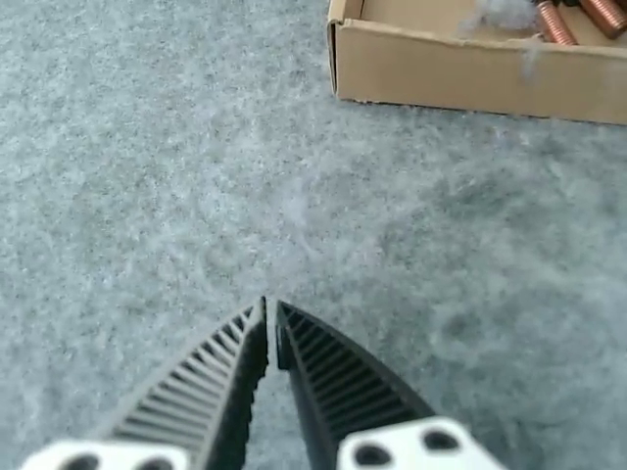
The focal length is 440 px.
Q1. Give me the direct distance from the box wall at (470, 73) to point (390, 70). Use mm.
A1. 30 millimetres

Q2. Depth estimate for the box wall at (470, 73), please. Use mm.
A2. 163 millimetres

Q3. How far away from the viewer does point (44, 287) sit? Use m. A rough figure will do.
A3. 0.18 metres

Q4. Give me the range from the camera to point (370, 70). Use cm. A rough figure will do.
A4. 17 centimetres

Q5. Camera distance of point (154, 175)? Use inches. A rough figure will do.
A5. 8 inches

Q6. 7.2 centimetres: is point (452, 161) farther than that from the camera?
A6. yes

